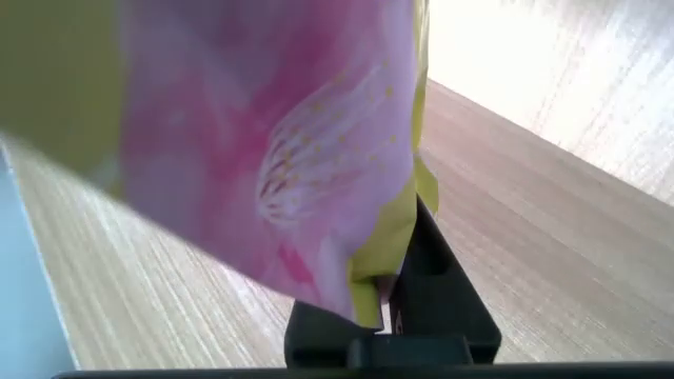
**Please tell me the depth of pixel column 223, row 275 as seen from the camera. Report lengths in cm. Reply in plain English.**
Around 27.6 cm.

